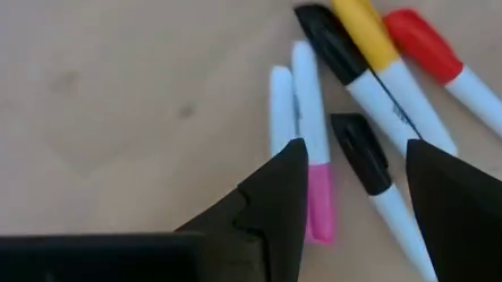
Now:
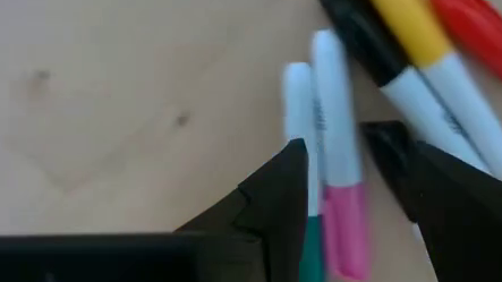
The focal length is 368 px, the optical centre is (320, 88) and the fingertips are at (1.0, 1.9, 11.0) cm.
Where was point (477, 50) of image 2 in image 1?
[419, 58]
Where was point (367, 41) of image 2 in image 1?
[335, 50]
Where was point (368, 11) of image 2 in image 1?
[336, 28]
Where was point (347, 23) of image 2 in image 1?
[319, 37]
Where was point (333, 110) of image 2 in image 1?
[308, 104]
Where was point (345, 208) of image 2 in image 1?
[317, 184]
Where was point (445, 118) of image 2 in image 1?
[396, 111]
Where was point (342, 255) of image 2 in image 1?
[315, 222]
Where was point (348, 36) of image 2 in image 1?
[320, 47]
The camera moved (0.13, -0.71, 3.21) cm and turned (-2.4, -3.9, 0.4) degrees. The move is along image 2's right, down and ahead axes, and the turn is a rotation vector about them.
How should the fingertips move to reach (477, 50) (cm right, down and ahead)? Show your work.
In image 1: (419, 58)
Lens distortion: small
Corrected for the turn = (419, 58) rotated by (2.4, 3.9, -0.4) degrees = (447, 41)
Shift in x = 447 - 477 = -30 px
Pixels from centre = 447 - 320 = 127 px
Depth = (focal length · move right - pixels from centre · move ahead) / shift = (368 · 0.13 - 127 · 3.21) / (-30) = (47.84 - 407.67) / (-30) = -359.83 / (-30) = 12.0 cm
Right of the camera = (x - centre x) · depth / focal length = (477 - 320) · 12.0 / 368 = 5.1 cm
Down from the camera = (y - centre y) · depth / focal length = (50 - 88) · 12.0 / 368 = -1.2 cm
From the fingertips = (right, down, depth) - fingertips = (5.1, -1.2, 12.0) - (1.0, 1.9, 11.0) = (4.1, -3.1, 1.0) cm
Would closing now pinch that exact spot? no
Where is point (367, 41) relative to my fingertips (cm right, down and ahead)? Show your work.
In image 1: (335, 50)
Lens distortion: small
Corrected for the turn = (335, 50) rotated by (2.4, 3.9, -0.4) degrees = (360, 34)
Shift in x = 360 - 367 = -7 px, too small to triangulate
Depth by eye ≈ 11.0 cm
Right of the camera = (x - centre x) · depth / focal length = (367 - 320) · 11.0 / 368 = 1.4 cm
Down from the camera = (y - centre y) · depth / focal length = (41 - 88) · 11.0 / 368 = -1.4 cm
From the fingertips = (right, down, depth) - fingertips = (1.4, -1.4, 11.0) - (1.0, 1.9, 11.0) = (0.4, -3.3, 0.0) cm
Would closing now pinch that exact spot? no
